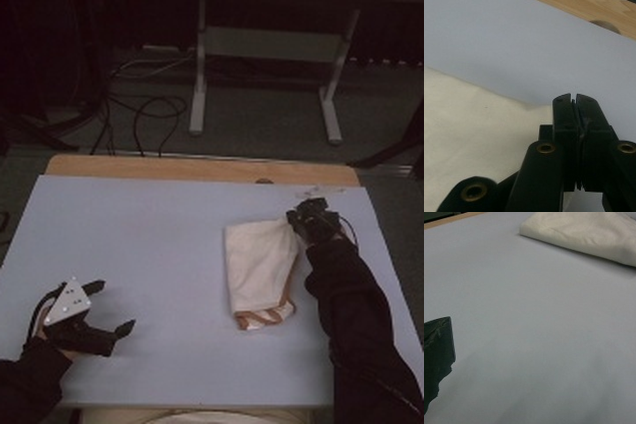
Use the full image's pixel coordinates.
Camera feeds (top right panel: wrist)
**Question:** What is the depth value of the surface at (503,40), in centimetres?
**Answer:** Estimated at 21.8 centimetres.

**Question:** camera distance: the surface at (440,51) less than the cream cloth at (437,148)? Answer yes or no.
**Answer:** No.

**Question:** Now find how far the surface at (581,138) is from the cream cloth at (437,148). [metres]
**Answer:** Looks like 0.117 metres.

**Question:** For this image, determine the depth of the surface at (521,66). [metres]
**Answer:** It's roughly 0.201 metres from the lens.

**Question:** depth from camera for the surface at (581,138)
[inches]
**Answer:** That's 3.2 inches.

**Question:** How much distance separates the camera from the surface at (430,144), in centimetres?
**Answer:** It's 16.3 centimetres away.

